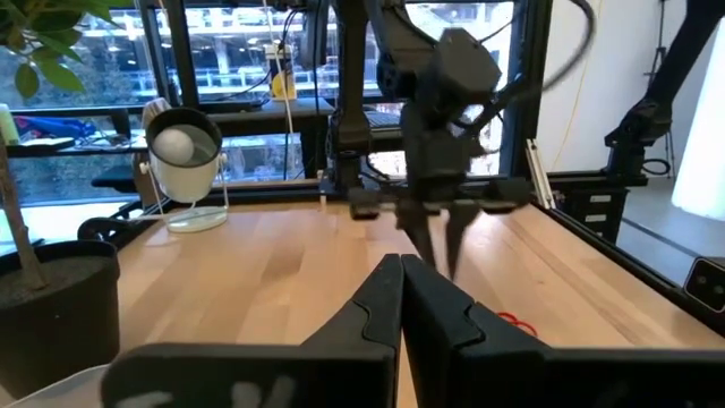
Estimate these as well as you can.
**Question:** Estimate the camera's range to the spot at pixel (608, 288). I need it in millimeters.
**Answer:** 428 millimeters.

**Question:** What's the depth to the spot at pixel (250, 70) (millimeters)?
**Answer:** 3032 millimeters.

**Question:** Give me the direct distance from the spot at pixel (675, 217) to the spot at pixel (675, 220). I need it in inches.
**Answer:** 4.0 inches.

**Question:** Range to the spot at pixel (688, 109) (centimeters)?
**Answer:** 303.2 centimeters.

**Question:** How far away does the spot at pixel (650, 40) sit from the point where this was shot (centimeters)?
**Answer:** 285.0 centimeters.

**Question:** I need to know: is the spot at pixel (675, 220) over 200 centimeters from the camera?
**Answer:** Yes.

